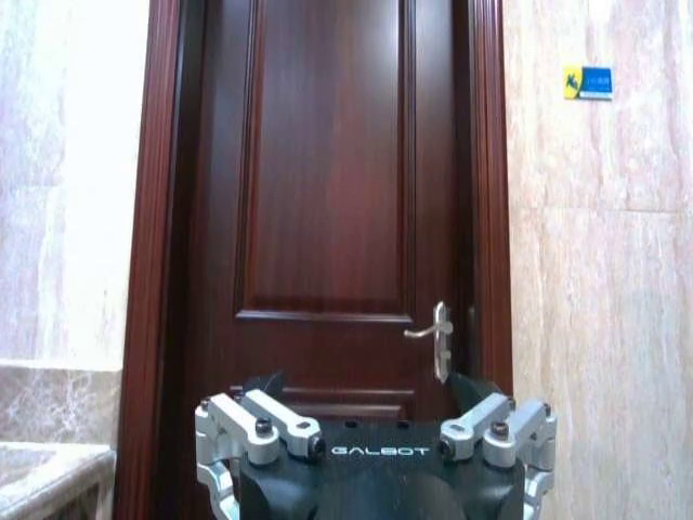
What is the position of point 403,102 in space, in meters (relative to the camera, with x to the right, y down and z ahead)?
(0.139, -0.327, 0.935)

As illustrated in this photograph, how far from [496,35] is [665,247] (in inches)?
21.52

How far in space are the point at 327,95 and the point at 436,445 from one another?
2.934ft

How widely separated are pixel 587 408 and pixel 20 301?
126.5cm

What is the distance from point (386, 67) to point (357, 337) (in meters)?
0.541

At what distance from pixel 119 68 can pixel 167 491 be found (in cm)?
75.2

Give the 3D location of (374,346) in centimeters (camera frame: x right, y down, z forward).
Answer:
(5.7, 14.9, 87.9)

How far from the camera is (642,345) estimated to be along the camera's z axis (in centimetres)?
79.3

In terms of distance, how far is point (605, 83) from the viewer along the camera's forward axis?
33.96 inches

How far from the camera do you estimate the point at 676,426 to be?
0.777 meters

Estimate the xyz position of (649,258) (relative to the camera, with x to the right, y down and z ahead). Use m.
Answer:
(0.694, -0.014, 0.815)

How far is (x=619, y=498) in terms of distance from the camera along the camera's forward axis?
0.759 m

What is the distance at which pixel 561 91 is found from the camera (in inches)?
33.95

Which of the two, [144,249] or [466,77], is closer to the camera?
[144,249]

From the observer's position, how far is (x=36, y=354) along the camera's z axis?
76.1 centimetres

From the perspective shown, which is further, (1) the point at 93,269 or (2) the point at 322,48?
(2) the point at 322,48

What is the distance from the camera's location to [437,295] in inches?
35.27

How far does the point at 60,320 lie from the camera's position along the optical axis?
77.3cm

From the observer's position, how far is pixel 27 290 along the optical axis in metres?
0.776

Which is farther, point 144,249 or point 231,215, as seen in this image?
point 231,215

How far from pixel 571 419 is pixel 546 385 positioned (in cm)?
7.7
